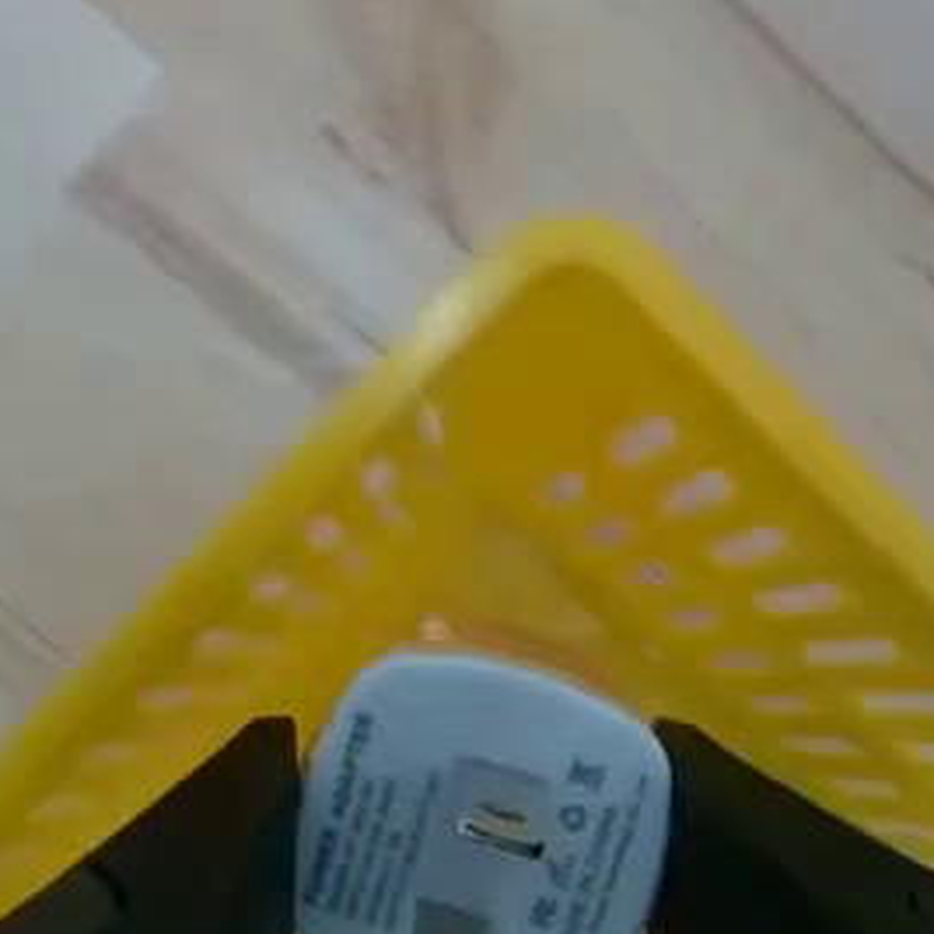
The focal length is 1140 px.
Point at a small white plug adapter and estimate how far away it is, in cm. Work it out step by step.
Position in the image: (487, 858)
Edges: (305, 797), (655, 884)
Size in the image = sqrt((655 - 305)**2 + (884 - 797)**2) = 361 px
Real size ~ 2.9 cm
Distance = focal length * real size / size in the image = 1140 * 2.9 / 361 = 9.2 cm
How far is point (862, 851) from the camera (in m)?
0.077
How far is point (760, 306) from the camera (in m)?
0.147
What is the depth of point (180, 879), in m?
0.073
